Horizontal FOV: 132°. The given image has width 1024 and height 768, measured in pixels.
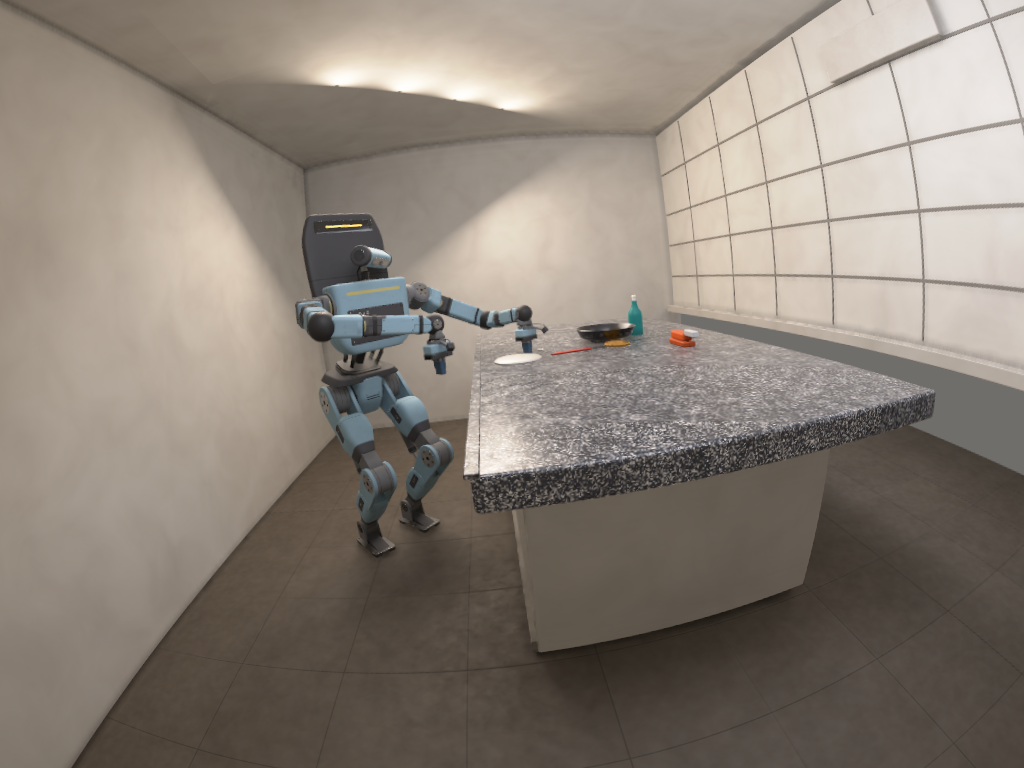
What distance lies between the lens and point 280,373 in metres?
3.06

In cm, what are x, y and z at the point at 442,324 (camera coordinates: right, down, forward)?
(-24.6, -21.1, 154.7)

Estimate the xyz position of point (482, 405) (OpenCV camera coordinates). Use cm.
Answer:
(-8.2, 6.0, 122.4)

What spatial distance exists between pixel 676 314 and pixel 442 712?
3.98 meters

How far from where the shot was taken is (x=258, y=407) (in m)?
2.67

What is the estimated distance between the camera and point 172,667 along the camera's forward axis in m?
1.15

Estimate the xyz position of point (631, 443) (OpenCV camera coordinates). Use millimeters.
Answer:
(231, 115, 831)

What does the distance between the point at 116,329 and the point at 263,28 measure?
60.09 inches

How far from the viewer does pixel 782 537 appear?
4.164 feet

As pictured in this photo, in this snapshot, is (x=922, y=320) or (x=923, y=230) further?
(x=922, y=320)

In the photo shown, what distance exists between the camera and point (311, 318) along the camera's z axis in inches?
51.91

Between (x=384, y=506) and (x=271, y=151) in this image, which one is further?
(x=271, y=151)

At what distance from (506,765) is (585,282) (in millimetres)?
3803

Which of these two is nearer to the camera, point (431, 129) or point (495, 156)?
point (431, 129)

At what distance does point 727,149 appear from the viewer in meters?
2.61

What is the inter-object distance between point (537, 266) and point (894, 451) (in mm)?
3360

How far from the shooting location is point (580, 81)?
2571 millimetres

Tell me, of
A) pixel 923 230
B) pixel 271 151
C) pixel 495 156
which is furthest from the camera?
pixel 495 156

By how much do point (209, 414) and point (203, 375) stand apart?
0.724ft

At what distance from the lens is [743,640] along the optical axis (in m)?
1.22

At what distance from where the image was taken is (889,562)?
132.2 centimetres

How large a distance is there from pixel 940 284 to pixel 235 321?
3.75 meters

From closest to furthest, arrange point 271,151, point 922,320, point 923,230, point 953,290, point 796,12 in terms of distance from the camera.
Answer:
point 953,290, point 923,230, point 922,320, point 796,12, point 271,151
